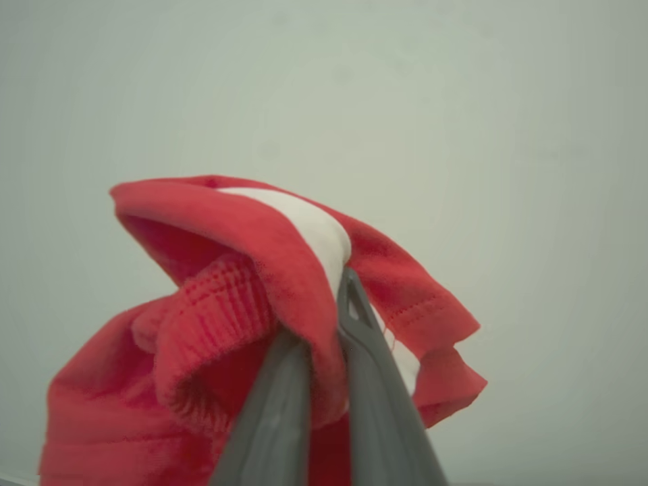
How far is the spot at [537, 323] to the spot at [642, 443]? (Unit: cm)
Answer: Approximately 28.0 centimeters
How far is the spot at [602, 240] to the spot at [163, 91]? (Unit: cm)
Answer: Approximately 82.8 centimeters
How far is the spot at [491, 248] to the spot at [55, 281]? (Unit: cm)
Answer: Approximately 90.2 centimeters
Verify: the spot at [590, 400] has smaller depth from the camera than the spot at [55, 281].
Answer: Yep
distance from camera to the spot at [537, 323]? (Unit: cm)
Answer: Approximately 53.2 centimeters
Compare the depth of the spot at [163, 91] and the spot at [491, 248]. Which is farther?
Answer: The spot at [163, 91]
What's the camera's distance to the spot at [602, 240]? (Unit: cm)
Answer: Approximately 51.0 centimeters
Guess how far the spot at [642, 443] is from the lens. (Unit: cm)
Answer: Approximately 49.2 centimeters
